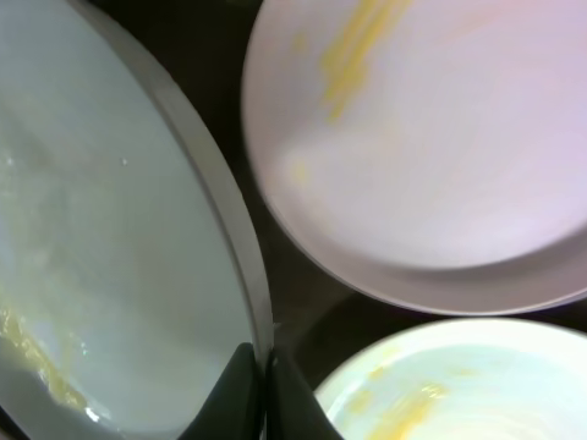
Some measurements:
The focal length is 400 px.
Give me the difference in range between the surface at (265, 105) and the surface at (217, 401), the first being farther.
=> roughly 12.3 cm
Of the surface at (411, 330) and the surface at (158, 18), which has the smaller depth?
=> the surface at (411, 330)
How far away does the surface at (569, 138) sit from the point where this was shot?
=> roughly 17.6 cm
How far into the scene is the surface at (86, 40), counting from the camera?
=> roughly 9.4 cm
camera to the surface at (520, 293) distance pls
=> roughly 18.0 cm
